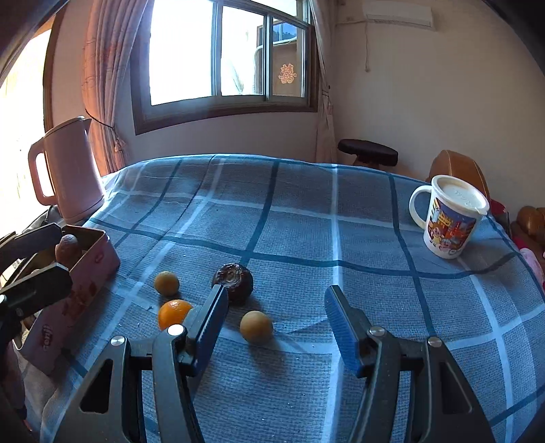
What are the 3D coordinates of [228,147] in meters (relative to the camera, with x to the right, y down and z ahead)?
(-0.345, -0.643, 1.429)

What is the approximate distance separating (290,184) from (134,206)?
30.5 centimetres

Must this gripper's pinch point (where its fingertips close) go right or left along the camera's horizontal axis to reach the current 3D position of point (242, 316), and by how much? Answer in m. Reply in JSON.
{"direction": "left", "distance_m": 0.030}

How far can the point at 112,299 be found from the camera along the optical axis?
0.17 metres

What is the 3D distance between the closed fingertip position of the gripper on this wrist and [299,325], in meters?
0.06

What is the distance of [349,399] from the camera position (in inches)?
4.23

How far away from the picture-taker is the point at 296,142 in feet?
6.50

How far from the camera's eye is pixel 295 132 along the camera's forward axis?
190.8 cm

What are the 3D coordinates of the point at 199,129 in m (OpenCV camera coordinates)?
(-0.497, -0.690, 1.183)

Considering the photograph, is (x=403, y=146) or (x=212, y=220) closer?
(x=212, y=220)

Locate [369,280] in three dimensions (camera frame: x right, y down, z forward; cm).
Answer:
(10.3, 5.0, 20.9)

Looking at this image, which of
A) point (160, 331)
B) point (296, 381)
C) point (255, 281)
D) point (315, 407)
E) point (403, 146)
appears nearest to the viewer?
point (315, 407)

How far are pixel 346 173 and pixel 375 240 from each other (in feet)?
0.42

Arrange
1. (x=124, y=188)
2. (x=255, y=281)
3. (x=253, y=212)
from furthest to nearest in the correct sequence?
(x=124, y=188) > (x=253, y=212) > (x=255, y=281)

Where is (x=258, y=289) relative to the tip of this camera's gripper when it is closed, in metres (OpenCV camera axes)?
(-0.017, 0.018, 0.074)

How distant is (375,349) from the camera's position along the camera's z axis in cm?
6.5

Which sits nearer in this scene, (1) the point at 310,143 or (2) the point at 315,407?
(2) the point at 315,407

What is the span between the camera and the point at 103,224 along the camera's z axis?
0.29 m

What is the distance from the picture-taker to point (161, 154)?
3.489 feet

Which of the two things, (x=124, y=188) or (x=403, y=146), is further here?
(x=403, y=146)

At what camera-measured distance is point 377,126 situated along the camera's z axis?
188.5 cm

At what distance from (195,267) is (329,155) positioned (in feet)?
7.58

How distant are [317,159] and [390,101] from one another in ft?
3.67

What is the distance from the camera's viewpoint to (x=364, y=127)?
1.99 m

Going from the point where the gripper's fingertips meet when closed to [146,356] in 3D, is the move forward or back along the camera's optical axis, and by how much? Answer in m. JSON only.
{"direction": "back", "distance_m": 0.069}

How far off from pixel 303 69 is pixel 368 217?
2.19m

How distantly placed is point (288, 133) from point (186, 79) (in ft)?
3.62
